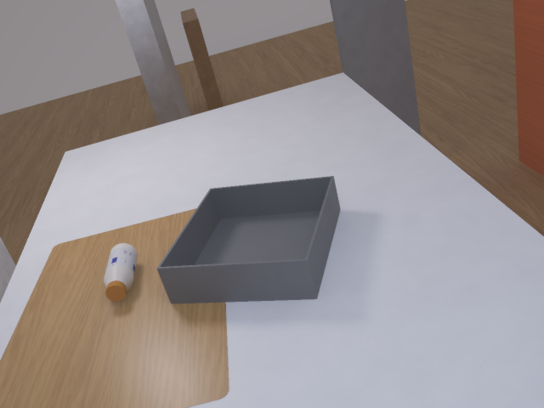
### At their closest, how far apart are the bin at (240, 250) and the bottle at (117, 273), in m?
0.074

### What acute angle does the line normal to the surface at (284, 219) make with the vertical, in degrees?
0

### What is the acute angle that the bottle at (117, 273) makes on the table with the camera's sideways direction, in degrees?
83

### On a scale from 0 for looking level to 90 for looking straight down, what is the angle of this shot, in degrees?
27

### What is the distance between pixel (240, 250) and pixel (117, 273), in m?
0.199

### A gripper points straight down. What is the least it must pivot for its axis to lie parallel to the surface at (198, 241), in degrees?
0

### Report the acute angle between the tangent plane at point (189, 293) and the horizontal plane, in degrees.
90

